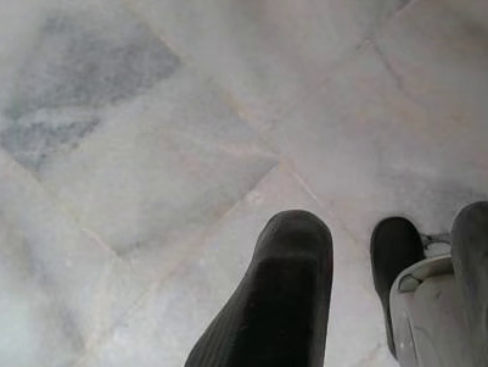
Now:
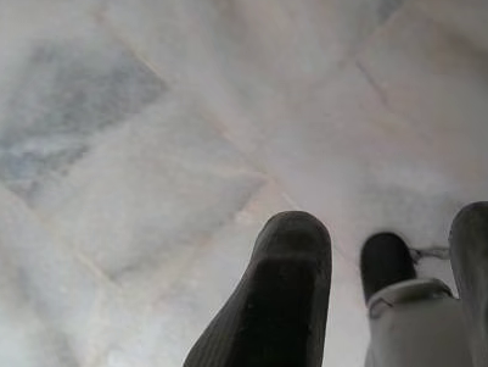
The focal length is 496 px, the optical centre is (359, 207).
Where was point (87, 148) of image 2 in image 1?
[97, 121]
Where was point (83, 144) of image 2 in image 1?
[94, 117]
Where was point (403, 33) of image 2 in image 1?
[421, 19]
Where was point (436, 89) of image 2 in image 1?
[452, 76]
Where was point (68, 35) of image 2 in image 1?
[82, 6]
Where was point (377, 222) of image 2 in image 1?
[389, 206]
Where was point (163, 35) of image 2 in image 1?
[180, 10]
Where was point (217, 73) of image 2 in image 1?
[233, 51]
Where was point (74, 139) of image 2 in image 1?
[85, 112]
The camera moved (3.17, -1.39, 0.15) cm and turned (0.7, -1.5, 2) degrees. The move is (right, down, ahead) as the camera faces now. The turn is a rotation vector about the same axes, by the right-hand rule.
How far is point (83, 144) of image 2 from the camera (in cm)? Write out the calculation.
Same point in image 1: (94, 117)
Lens distortion: small
With the camera's turn undone = (94, 117) rotated by (-0.7, 1.5, -2) degrees = (108, 133)
Parallax in x = 108 - 83 = 25 px
Pixels from centre = 108 - 359 = -251 px
Depth = (focal length * move right - pixels from centre * move ahead) / parallax = (496 * 3.17 - (-251) * 0.15) / 25 = (1572.32 - (-37.65)) / 25 = 1609.97 / 25 = 64.4 cm
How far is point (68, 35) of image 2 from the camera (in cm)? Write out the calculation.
Same point in image 1: (82, 6)
Lens distortion: small
With the camera's turn undone = (82, 6) rotated by (-0.7, 1.5, -2) degrees = (93, 25)
Parallax in x = 93 - 68 = 25 px
Pixels from centre = 93 - 359 = -266 px
Depth = (focal length * move right - pixels from centre * move ahead) / parallax = (496 * 3.17 - (-266) * 0.15) / 25 = (1572.32 - (-39.9)) / 25 = 1612.22 / 25 = 64.5 cm
